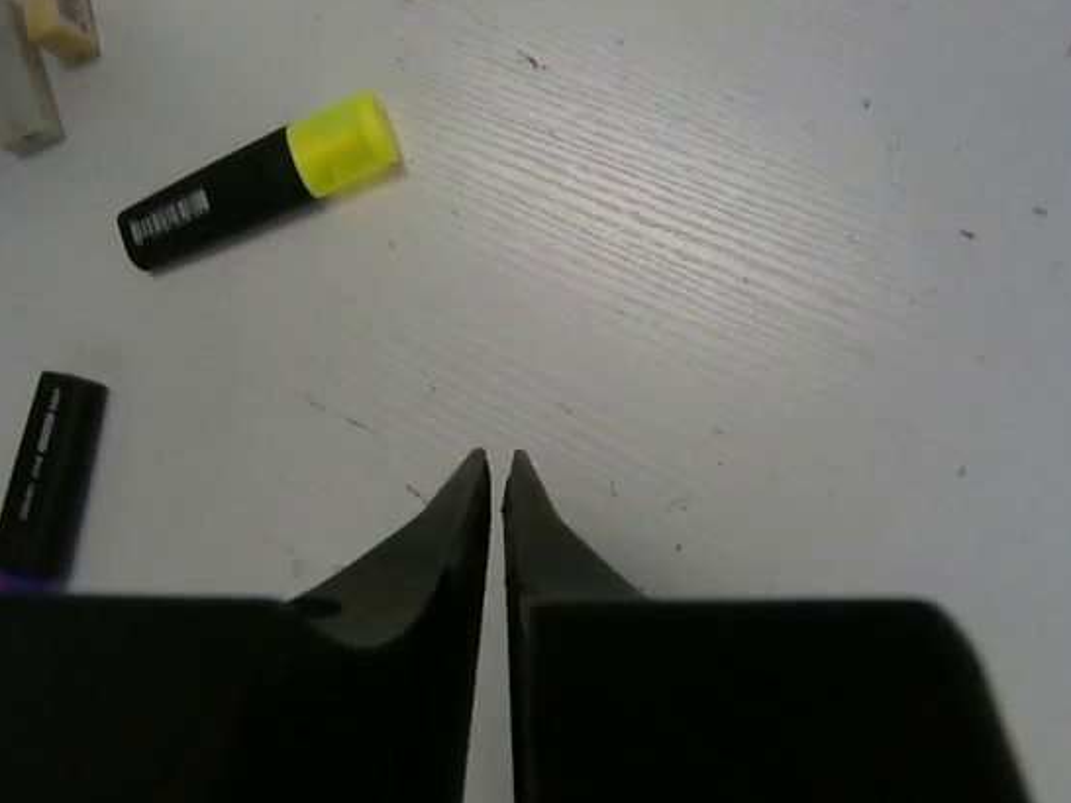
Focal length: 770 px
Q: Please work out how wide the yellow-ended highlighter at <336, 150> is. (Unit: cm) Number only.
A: 2.6
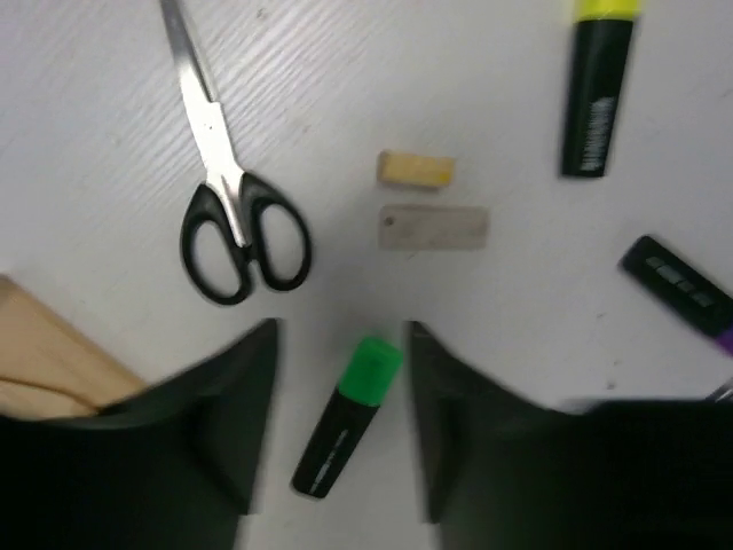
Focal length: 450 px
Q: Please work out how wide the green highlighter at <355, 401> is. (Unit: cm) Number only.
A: 2.5
